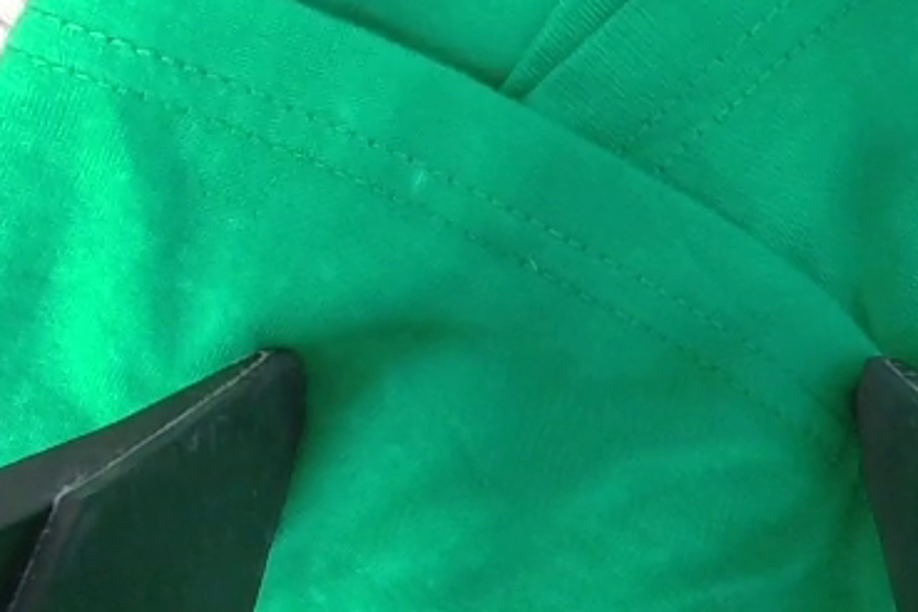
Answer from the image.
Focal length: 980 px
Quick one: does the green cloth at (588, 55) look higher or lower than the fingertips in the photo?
Higher
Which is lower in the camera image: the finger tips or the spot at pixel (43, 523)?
The spot at pixel (43, 523)
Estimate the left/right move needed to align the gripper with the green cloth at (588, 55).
0.003 m right
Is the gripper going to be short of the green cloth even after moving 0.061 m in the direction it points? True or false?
False
